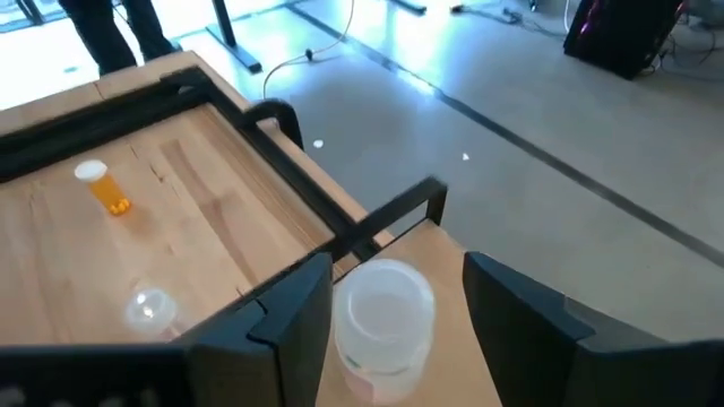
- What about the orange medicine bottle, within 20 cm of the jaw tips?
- no
